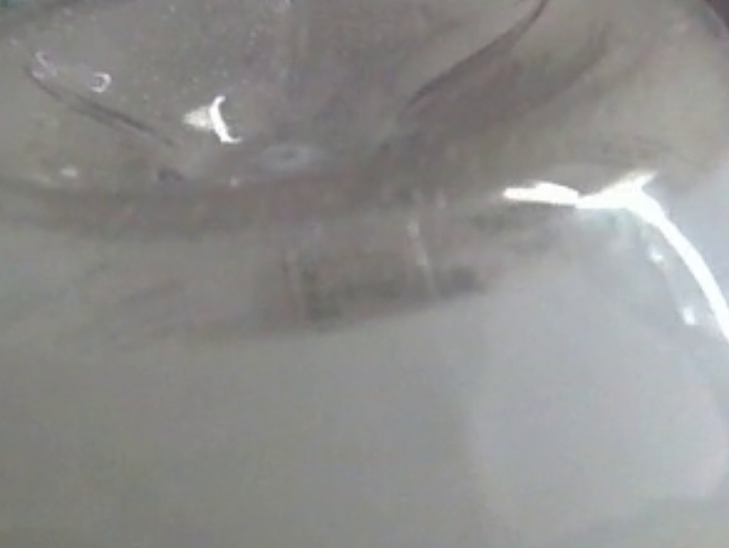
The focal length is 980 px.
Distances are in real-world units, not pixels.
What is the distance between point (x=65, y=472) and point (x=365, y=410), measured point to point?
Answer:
about 1.7 centimeters
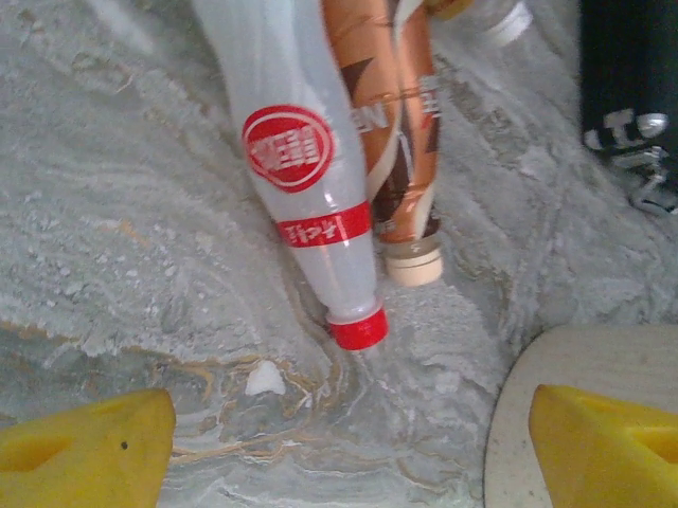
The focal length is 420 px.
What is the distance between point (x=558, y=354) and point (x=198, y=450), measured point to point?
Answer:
about 24.6 centimeters
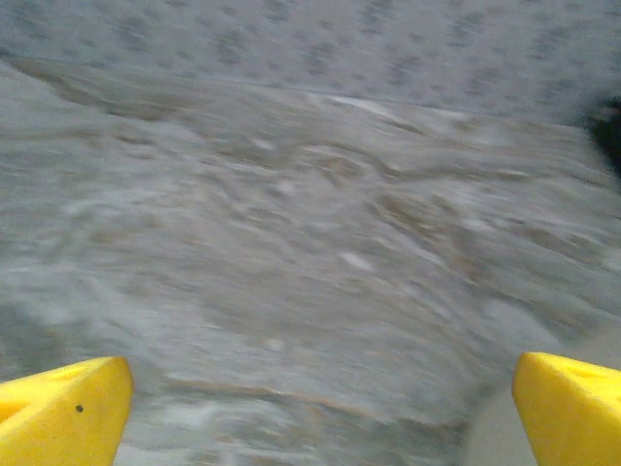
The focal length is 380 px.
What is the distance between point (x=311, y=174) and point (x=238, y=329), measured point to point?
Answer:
about 19.4 centimeters
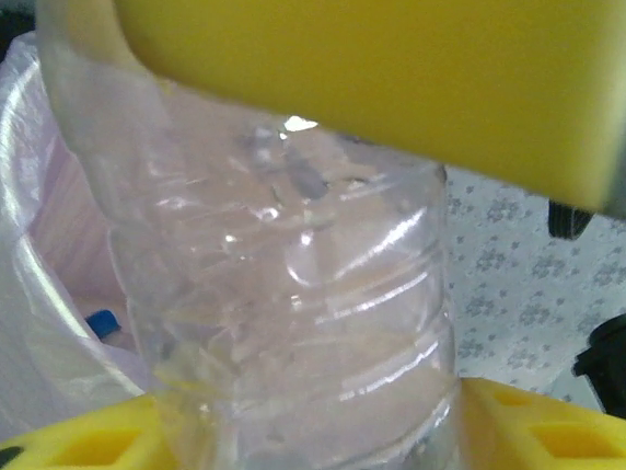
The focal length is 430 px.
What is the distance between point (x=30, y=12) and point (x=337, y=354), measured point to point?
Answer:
about 69.6 centimeters
